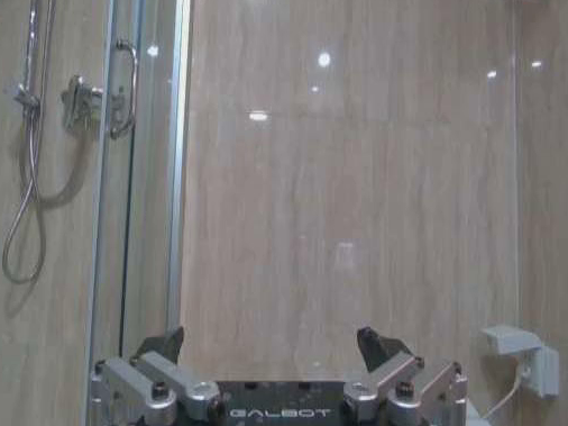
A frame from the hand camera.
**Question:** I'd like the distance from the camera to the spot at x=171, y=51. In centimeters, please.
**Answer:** 112.1 cm.

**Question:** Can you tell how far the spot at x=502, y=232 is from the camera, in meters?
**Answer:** 1.190 m.

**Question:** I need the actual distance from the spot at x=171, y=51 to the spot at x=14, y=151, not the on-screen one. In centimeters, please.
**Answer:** 55.3 cm.

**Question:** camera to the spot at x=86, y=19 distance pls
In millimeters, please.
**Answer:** 1150 mm.

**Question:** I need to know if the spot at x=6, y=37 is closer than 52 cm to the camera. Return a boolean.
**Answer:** False

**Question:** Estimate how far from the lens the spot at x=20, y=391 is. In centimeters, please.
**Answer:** 101.9 cm.

